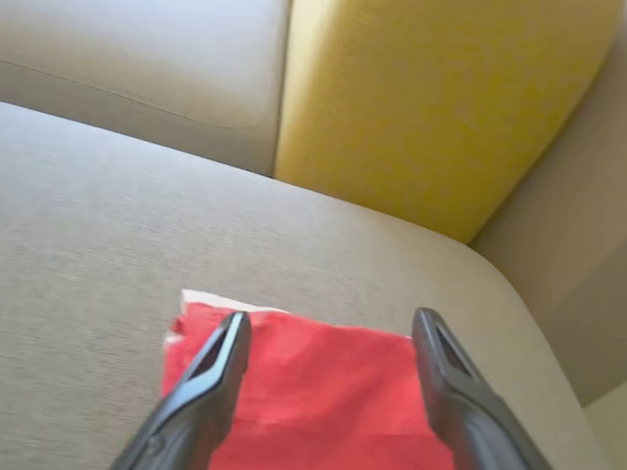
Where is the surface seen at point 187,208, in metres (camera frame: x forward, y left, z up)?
(0.357, 0.107, 0.021)

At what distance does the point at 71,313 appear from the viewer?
0.778ft

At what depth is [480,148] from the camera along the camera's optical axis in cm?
51.3

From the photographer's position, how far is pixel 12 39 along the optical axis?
0.47m

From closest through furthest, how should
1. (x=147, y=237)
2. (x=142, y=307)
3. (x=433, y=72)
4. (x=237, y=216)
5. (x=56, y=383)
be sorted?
1. (x=56, y=383)
2. (x=142, y=307)
3. (x=147, y=237)
4. (x=237, y=216)
5. (x=433, y=72)

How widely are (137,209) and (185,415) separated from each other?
11.35 inches

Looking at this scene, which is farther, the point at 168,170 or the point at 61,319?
the point at 168,170

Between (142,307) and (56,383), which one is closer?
(56,383)

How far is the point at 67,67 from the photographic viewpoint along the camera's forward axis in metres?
0.49

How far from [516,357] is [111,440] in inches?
12.83

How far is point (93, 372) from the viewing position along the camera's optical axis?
21.3cm

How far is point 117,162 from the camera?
14.94 inches

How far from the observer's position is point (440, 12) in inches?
17.72

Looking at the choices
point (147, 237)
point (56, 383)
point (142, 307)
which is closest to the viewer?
point (56, 383)

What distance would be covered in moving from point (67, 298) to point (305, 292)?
160 millimetres

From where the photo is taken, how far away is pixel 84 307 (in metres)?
0.24

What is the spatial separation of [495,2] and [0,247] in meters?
0.48

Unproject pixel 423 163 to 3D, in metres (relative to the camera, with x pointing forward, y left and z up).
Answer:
(0.533, -0.140, 0.089)

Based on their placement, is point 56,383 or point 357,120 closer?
point 56,383

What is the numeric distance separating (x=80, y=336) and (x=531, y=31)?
49.6 cm

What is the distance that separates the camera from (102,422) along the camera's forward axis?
195mm

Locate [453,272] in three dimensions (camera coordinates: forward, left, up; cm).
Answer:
(44.0, -15.2, -4.0)

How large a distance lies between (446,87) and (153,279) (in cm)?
38.4
